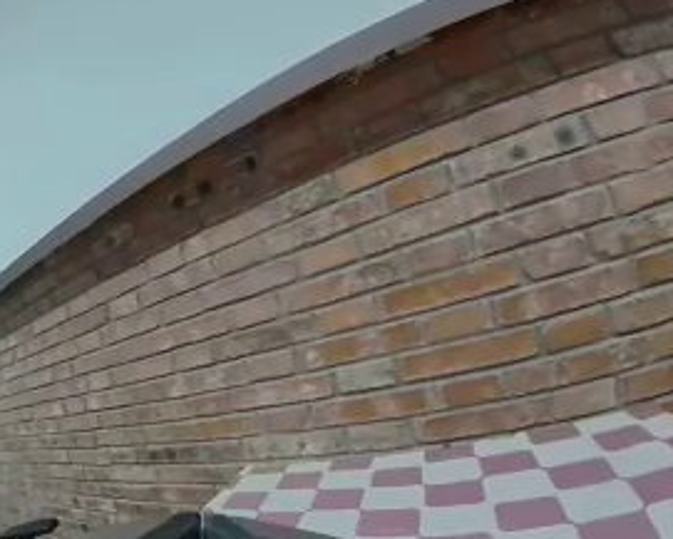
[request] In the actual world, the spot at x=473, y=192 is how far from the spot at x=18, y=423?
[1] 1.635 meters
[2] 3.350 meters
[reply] [1]
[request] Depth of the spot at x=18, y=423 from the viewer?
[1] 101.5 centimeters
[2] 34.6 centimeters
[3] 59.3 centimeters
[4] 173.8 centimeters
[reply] [1]
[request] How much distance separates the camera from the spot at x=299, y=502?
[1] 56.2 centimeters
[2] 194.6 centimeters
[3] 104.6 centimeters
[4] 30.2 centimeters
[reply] [1]
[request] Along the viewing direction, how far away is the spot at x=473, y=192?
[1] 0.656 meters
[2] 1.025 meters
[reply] [1]
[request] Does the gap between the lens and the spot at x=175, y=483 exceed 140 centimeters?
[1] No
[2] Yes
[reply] [1]
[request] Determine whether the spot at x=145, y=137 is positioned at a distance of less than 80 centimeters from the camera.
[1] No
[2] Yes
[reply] [2]
